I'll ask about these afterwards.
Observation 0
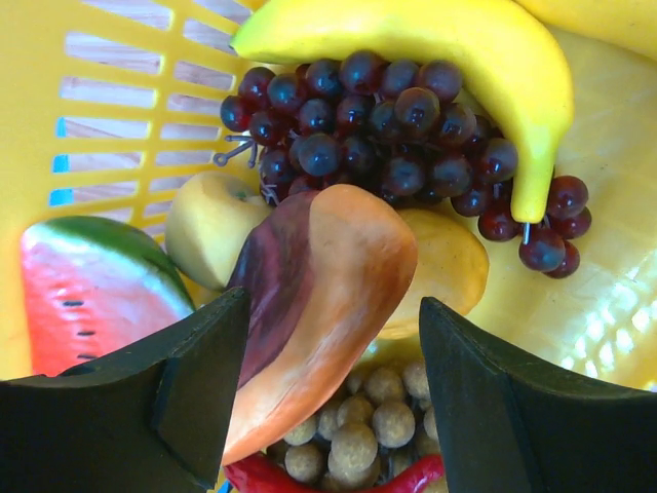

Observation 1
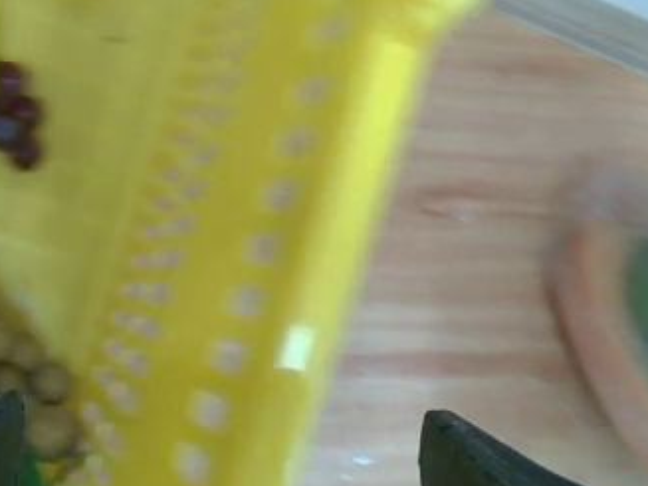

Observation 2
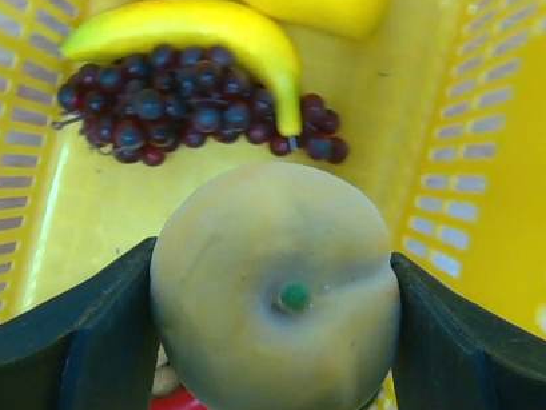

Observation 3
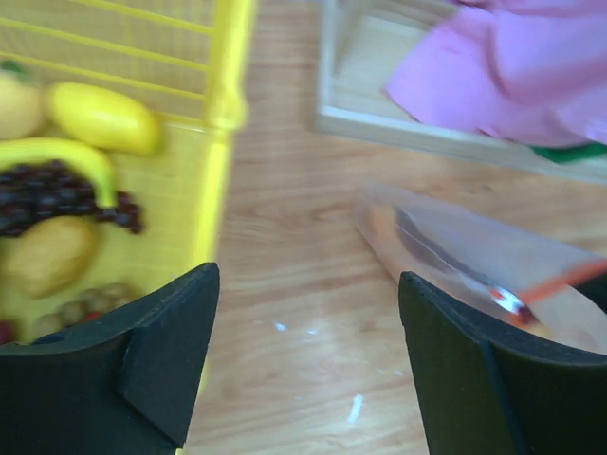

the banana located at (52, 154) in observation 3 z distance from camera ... 15.6 inches
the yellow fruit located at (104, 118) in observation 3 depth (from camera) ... 15.8 inches
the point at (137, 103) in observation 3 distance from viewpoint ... 16.6 inches
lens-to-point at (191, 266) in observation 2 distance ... 4.4 inches
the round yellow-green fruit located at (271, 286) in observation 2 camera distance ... 4.3 inches
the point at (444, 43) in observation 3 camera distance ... 23.6 inches
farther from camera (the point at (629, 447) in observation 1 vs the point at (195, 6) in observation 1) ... The point at (629, 447) in observation 1
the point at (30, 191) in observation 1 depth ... 14.8 inches
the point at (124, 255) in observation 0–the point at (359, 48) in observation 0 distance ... 5.3 inches
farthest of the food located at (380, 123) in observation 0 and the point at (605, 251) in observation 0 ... The point at (605, 251) in observation 0
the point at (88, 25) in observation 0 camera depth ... 5.4 inches
